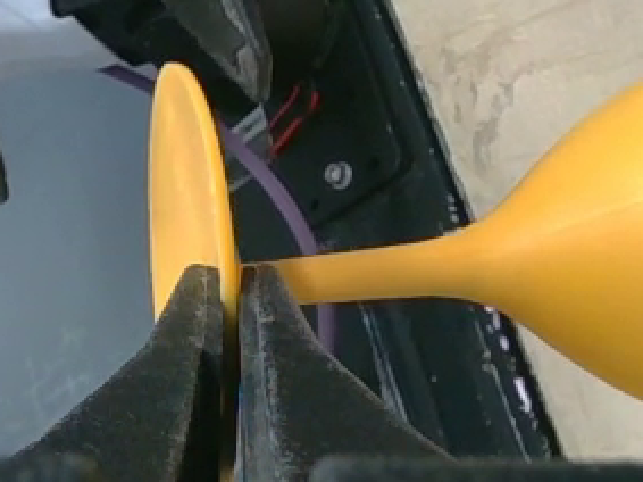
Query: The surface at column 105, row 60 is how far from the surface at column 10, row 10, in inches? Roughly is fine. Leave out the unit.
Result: 2
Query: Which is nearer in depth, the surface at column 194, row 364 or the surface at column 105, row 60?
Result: surface at column 194, row 364
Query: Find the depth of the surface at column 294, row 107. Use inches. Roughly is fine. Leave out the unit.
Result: 20
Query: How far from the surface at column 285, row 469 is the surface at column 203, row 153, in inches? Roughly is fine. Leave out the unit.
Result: 3
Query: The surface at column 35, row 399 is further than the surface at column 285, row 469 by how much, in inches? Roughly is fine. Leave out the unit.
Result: 22
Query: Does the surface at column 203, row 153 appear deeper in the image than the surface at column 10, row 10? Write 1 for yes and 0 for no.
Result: 0
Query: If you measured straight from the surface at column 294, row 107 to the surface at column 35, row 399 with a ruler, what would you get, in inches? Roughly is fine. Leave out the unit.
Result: 11
